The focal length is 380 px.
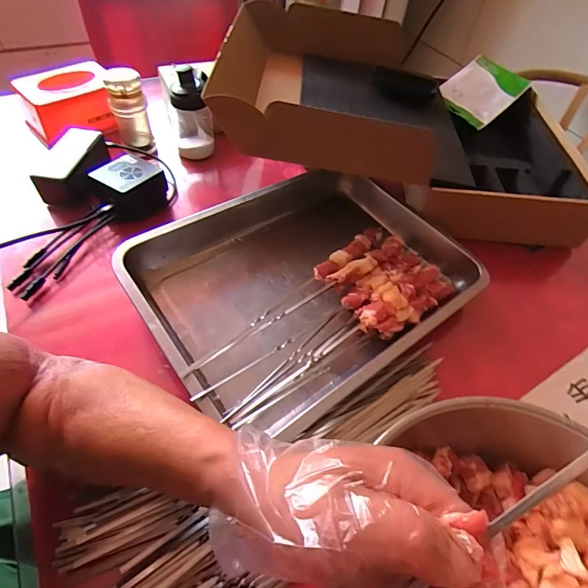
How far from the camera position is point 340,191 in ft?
1.916

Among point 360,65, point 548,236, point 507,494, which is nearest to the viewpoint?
point 507,494

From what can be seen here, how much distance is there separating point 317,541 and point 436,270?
39.5 cm

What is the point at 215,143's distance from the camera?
2.046ft

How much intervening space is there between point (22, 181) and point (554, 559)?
1.084 m

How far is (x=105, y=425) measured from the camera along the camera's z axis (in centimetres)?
26.1

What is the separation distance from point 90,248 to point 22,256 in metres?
0.373

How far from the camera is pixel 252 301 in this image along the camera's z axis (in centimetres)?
47.0

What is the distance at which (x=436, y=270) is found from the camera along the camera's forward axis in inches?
19.20

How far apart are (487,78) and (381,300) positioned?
54.4cm

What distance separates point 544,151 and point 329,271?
16.84 inches

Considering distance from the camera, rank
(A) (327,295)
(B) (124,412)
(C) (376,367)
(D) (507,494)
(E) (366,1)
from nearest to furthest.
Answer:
(B) (124,412) → (D) (507,494) → (C) (376,367) → (A) (327,295) → (E) (366,1)

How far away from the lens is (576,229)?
21.29 inches

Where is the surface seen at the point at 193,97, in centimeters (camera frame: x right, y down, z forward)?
(-14.5, -28.2, 54.2)

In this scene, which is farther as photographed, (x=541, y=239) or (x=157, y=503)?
(x=541, y=239)

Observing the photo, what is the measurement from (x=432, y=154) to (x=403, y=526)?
462 mm

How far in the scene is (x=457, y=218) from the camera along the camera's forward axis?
0.551 m

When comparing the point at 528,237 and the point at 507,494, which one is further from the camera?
the point at 528,237

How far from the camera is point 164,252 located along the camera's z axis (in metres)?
0.467

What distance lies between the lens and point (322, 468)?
18.7 centimetres

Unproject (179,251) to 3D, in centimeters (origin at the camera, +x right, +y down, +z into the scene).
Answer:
(-14.5, -5.4, 47.7)

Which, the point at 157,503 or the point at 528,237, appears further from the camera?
the point at 528,237

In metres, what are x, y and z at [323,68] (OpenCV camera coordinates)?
(0.053, -0.400, 0.670)
